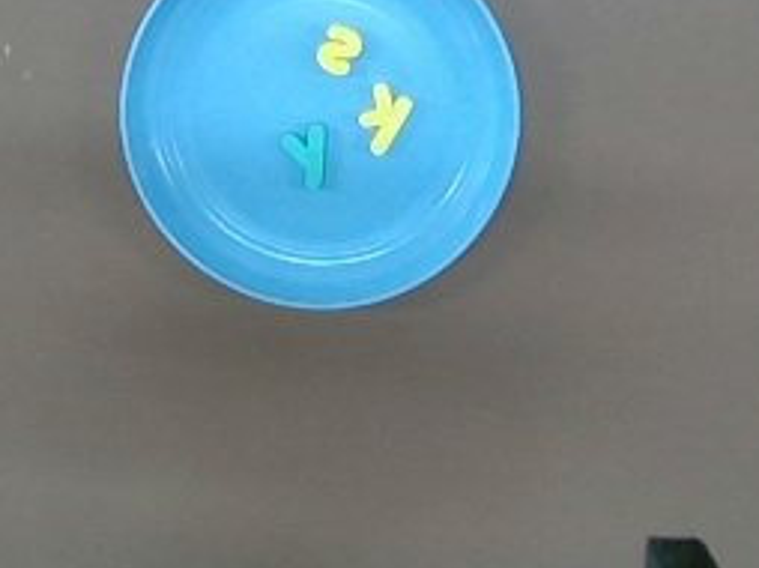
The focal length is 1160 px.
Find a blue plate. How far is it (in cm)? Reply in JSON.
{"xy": [321, 112], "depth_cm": 59.3}
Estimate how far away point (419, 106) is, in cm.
59.2
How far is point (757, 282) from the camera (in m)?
0.62
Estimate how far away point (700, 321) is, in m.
0.62
